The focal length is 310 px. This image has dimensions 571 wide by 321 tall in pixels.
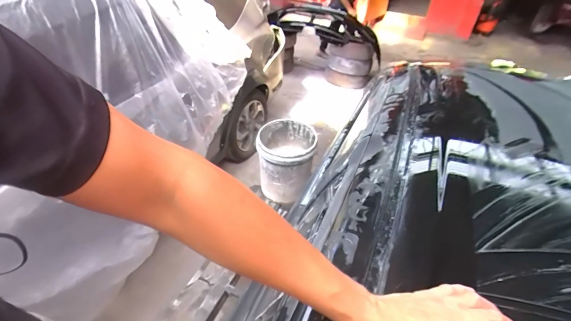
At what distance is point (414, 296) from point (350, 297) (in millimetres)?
83

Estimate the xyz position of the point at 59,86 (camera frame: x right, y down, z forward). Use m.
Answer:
(-0.165, -0.054, 0.226)

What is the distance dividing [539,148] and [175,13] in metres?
1.677

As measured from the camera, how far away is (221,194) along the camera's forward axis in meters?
0.290

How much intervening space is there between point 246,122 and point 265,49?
0.587m

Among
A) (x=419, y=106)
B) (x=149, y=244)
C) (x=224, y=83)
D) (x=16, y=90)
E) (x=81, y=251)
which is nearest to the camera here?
(x=16, y=90)

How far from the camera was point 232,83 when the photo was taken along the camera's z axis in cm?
193.6

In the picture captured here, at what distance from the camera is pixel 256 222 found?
295 millimetres

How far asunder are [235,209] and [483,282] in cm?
33.8

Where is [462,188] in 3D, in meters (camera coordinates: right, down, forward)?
(0.728, 0.117, 1.278)

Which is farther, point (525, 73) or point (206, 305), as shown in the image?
point (206, 305)

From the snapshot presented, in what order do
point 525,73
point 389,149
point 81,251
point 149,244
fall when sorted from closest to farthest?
point 389,149, point 525,73, point 81,251, point 149,244

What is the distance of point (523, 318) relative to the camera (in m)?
0.362

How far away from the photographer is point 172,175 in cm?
27.1

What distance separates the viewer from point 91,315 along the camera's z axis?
1.299 meters

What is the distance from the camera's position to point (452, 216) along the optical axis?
3.870ft

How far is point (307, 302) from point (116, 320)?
1.845 m

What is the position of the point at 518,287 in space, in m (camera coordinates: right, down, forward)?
(0.292, 0.159, 0.389)

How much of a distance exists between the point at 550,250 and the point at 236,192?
1.452 feet

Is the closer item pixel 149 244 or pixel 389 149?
pixel 389 149

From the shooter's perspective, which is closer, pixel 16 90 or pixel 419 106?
pixel 16 90

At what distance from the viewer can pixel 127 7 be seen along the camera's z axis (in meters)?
1.447

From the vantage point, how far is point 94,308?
4.301 feet
